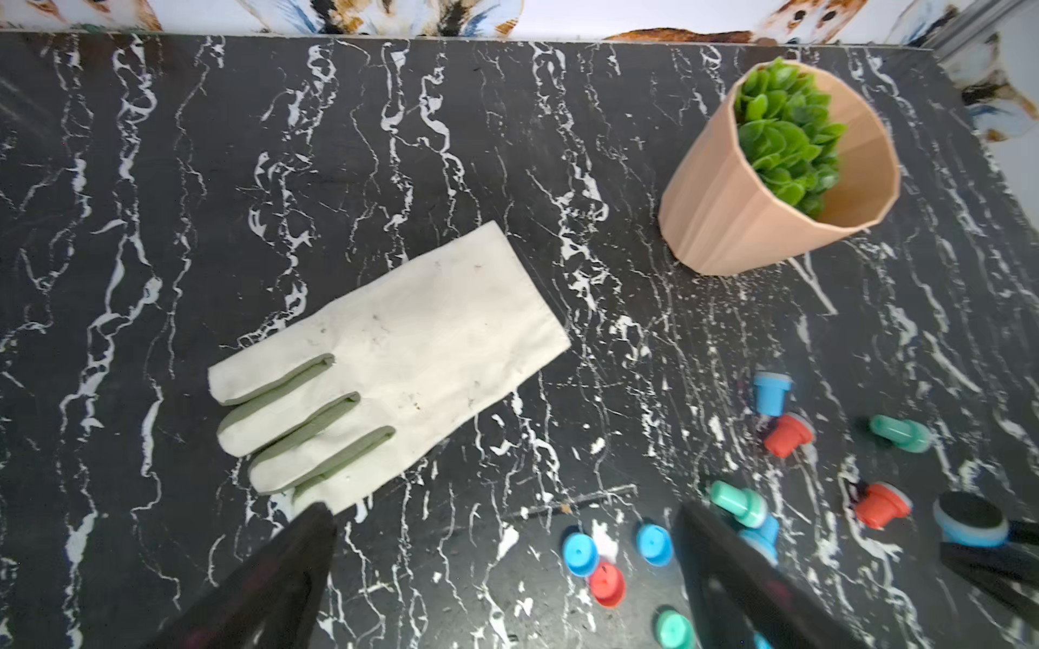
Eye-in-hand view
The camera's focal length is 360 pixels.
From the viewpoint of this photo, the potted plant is 26 cm away.
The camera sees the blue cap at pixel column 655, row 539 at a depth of 29 cm.
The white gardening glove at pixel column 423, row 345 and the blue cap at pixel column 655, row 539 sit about 23 cm from each other.
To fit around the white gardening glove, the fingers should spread 13 cm.
